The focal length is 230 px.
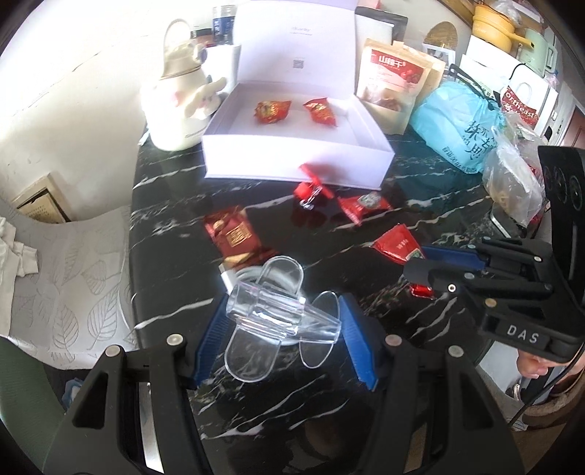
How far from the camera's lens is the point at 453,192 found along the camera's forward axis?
294 millimetres

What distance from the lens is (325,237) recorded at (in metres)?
0.218

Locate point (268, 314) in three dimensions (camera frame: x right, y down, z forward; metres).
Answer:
(-0.007, 0.037, 0.100)

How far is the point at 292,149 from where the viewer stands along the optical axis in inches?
8.93

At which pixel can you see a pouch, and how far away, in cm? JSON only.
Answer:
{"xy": [390, 83], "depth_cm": 30.0}

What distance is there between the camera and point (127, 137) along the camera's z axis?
0.488 meters

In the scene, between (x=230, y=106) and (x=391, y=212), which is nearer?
(x=391, y=212)

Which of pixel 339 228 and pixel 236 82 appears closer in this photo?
pixel 339 228

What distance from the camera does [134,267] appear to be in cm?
18.1

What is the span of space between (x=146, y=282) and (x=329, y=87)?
417 mm

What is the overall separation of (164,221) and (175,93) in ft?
0.510

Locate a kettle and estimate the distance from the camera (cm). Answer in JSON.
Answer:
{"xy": [178, 99], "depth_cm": 21.1}

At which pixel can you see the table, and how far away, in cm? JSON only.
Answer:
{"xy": [176, 225], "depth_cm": 21.2}

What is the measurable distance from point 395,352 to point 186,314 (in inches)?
6.14

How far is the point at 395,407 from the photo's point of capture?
0.040 meters

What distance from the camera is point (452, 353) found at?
0.175ft

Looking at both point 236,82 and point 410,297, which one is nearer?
point 410,297

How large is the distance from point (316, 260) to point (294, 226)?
0.042 meters

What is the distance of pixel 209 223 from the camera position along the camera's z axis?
20.1cm

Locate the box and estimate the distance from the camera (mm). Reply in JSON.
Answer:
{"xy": [293, 160], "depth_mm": 239}

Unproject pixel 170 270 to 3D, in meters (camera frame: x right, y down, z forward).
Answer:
(-0.103, 0.033, 0.183)
